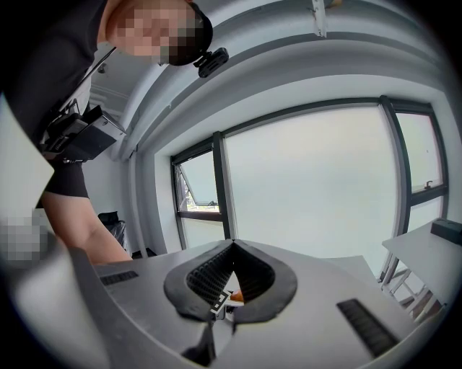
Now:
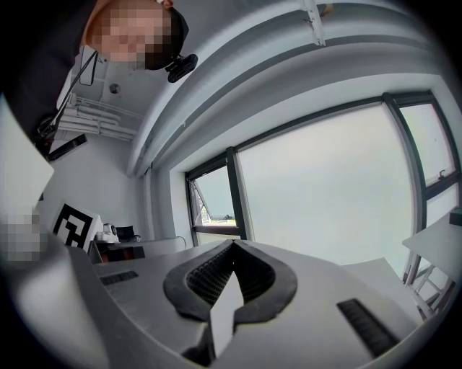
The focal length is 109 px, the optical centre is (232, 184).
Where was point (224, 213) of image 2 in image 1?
[209, 199]
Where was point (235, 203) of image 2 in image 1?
[219, 190]
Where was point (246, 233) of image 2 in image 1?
[228, 219]
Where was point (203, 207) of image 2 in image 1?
[188, 193]
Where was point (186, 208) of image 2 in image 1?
[171, 194]
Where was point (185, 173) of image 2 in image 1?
[171, 157]
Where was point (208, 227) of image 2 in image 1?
[193, 213]
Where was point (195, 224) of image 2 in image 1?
[180, 209]
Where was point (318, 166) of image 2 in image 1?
[305, 159]
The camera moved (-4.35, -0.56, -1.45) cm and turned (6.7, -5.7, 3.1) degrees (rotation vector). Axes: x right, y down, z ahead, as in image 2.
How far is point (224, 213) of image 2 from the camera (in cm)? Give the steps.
Same point in image 1: (209, 199)
Lens distortion: small
Without the rotation = (209, 199) rotated by (-6.7, 5.7, -3.1) degrees = (221, 213)
Disparity in x = 221 - 224 = -3 px, too small to triangulate
Estimated depth ≈ 150.1 cm
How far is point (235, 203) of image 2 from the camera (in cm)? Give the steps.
Same point in image 1: (219, 190)
Lens distortion: small
Without the rotation = (219, 190) rotated by (-6.7, 5.7, -3.1) degrees = (231, 203)
Disparity in x = 231 - 235 = -4 px, too small to triangulate
Estimated depth ≈ 104.2 cm
